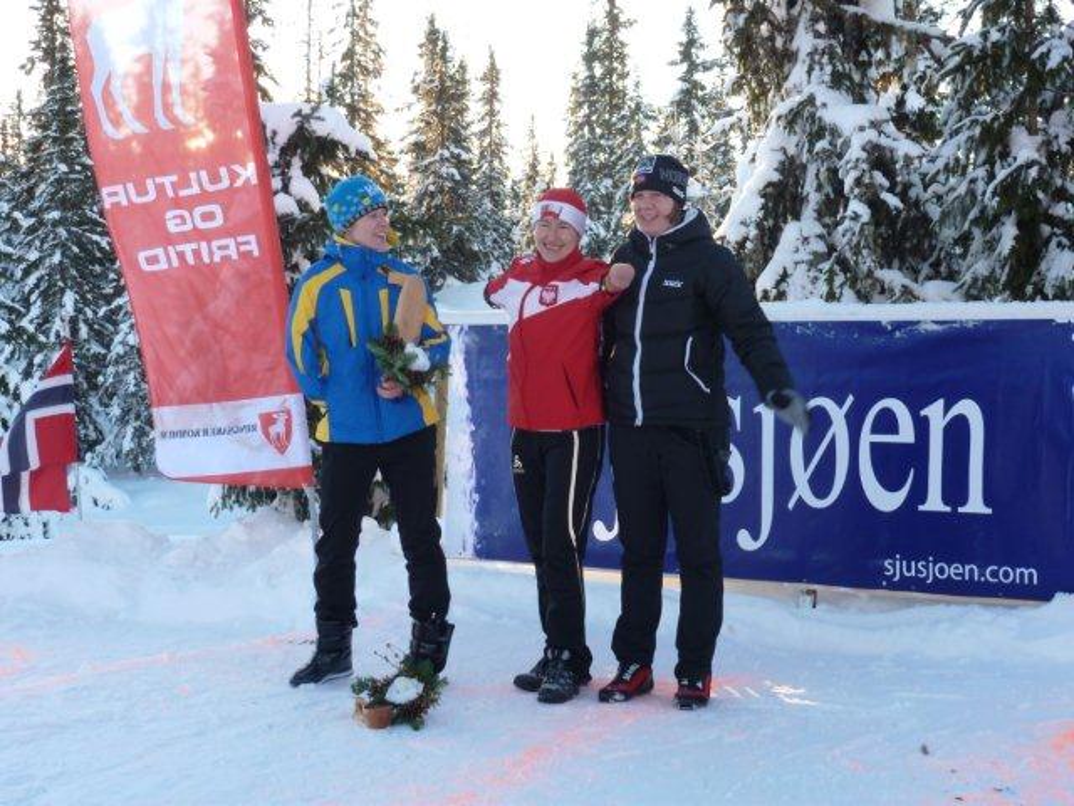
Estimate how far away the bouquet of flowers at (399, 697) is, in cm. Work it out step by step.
Edges: (351, 684), (446, 684)
Real size ≈ 33.1 cm
Apparent size = 446 − 351 = 95 px
Focal length ≈ 970 px
Depth = focal length × real size / apparent size = 970 × 33.1 / 95 = 338.0 cm
